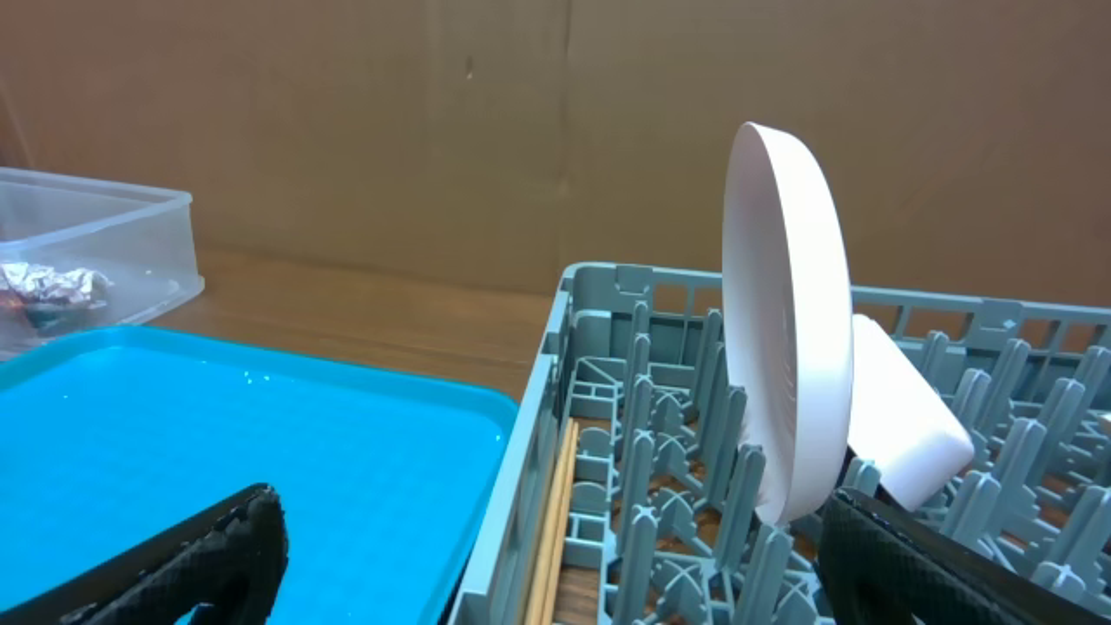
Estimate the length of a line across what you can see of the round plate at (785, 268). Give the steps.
True size ≈ 14.4 cm
Opposite edges: (787, 134), (787, 521)
Apparent size = 521 − 134 = 387 px
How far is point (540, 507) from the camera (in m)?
0.277
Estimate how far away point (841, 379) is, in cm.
18.0
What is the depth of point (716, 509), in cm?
33.6
